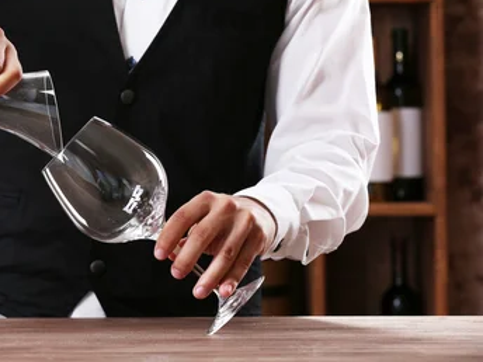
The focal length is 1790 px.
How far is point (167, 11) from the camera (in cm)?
224.0
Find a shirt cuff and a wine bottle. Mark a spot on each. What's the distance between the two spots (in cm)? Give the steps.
Shirt cuff: at (280, 215), depth ≈ 194.3 cm
Wine bottle: at (406, 121), depth ≈ 313.3 cm
Gap in the image plane ≈ 37.3 cm
Depth gap = 313.3 - 194.3 = 119.0 cm
Total distance = √(gap in the image plane² + depth gap²) = √(37.3² + 119.0²) = 124.7 cm
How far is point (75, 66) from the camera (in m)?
2.21
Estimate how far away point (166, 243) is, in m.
1.74
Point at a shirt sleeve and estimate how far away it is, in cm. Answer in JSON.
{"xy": [320, 103], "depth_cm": 218.1}
